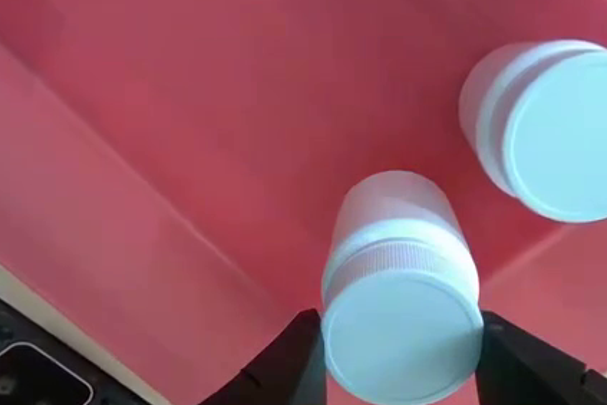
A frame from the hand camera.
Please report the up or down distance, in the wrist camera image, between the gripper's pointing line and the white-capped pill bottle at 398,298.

1.2 cm up.

